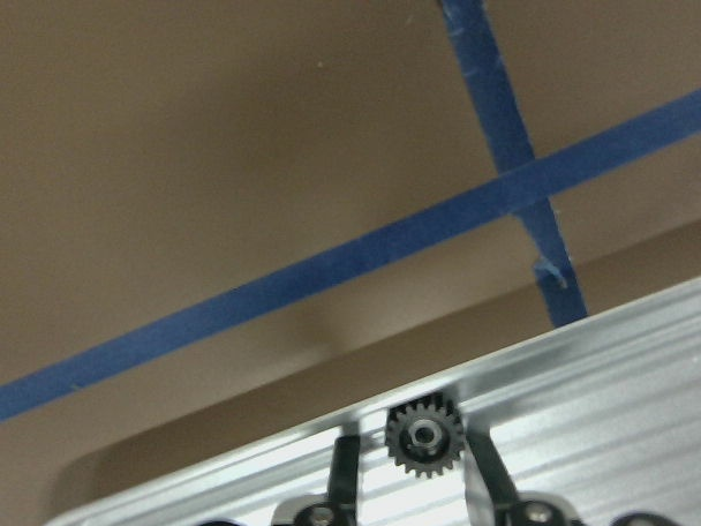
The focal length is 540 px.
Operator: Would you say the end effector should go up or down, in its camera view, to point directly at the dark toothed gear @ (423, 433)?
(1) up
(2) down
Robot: 1
